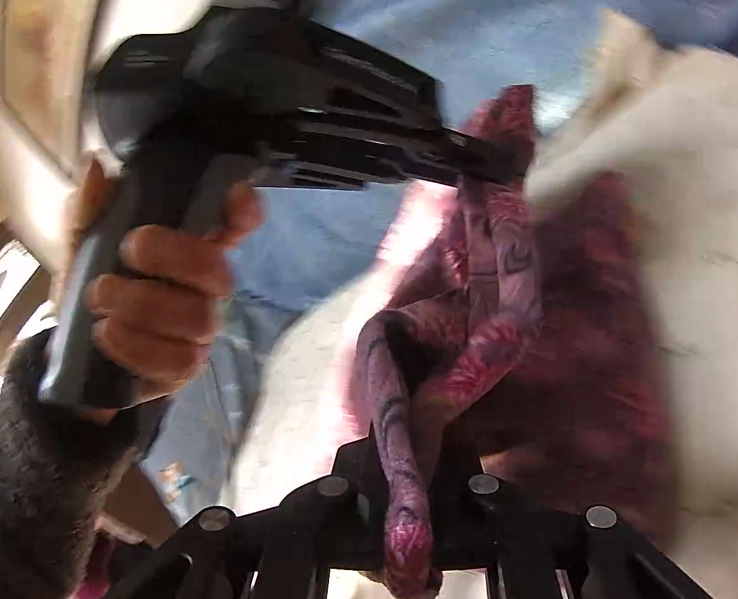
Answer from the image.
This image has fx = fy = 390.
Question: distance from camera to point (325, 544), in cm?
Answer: Roughly 7.0 cm.

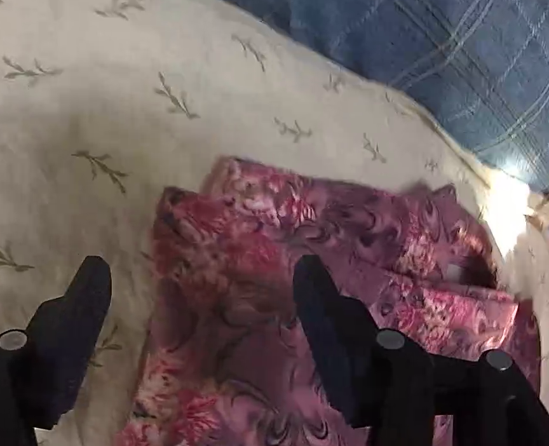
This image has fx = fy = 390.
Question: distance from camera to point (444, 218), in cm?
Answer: Roughly 23.6 cm.

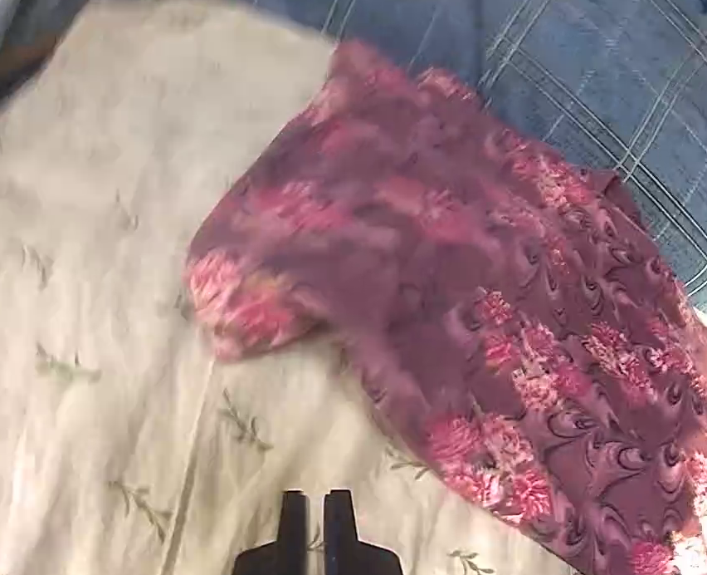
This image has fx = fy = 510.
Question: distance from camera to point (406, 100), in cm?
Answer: Roughly 32.5 cm.

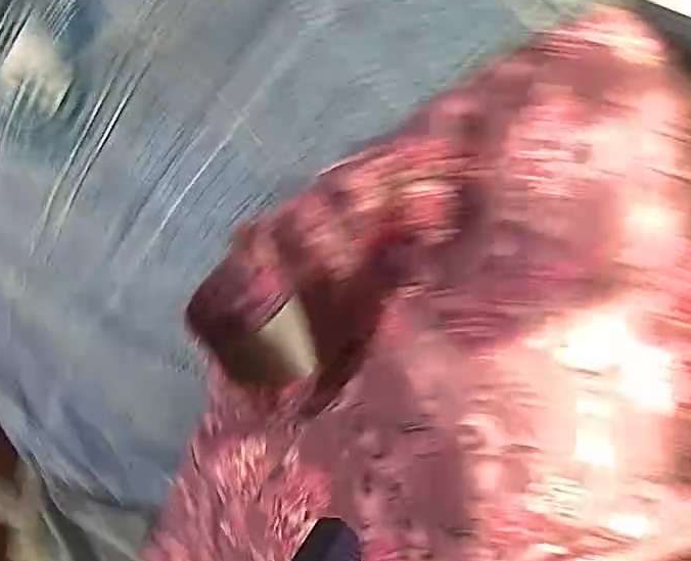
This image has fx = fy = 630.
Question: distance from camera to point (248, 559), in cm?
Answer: Roughly 34.7 cm.

